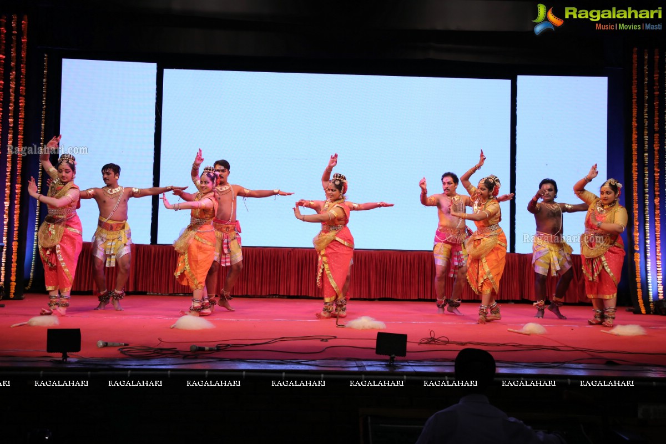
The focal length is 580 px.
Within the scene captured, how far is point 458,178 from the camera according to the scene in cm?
697

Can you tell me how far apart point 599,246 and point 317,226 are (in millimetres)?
3716

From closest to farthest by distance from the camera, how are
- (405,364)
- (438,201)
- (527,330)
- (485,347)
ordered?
(405,364) < (485,347) < (527,330) < (438,201)

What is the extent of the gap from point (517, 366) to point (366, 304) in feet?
13.7

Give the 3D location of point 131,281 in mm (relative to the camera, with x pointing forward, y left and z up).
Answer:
(7914, 2753, -809)

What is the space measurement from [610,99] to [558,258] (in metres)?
3.03

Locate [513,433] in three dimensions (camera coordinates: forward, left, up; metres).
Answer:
(2.04, -0.64, -0.75)

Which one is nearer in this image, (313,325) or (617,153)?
(313,325)

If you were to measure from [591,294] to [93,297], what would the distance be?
20.3ft

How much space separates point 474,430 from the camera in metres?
2.04

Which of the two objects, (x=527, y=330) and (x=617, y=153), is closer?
(x=527, y=330)

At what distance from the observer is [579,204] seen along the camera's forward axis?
692 cm

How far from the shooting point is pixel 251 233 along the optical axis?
8016mm

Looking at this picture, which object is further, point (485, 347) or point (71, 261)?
point (71, 261)

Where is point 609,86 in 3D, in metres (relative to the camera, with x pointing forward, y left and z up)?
(8.21, -3.92, 1.92)

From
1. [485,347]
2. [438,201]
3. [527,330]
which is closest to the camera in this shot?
[485,347]

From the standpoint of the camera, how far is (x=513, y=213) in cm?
811

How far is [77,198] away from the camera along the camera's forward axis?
586 centimetres

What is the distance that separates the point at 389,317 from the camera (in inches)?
251

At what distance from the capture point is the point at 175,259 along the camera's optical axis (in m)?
7.88

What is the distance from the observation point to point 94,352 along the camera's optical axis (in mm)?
3879

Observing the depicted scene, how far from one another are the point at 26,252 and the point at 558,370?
704cm

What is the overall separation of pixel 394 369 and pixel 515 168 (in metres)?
5.38
